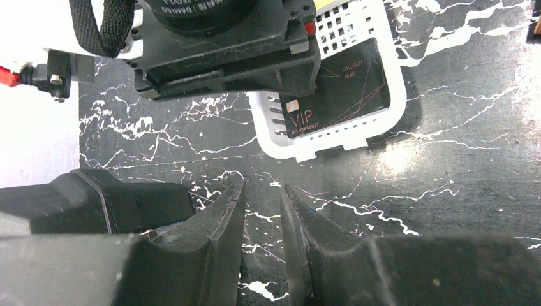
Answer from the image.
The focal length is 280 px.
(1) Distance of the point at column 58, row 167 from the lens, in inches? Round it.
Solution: Somewhere near 17 inches.
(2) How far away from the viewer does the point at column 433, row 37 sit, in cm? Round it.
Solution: It's roughly 19 centimeters from the lens.
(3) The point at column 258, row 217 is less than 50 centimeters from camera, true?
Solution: Yep
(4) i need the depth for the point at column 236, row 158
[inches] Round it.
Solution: 11 inches or so.
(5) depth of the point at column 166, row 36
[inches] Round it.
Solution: 5 inches or so.
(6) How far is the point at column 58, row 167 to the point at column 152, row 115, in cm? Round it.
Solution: Best guess: 21 centimeters.
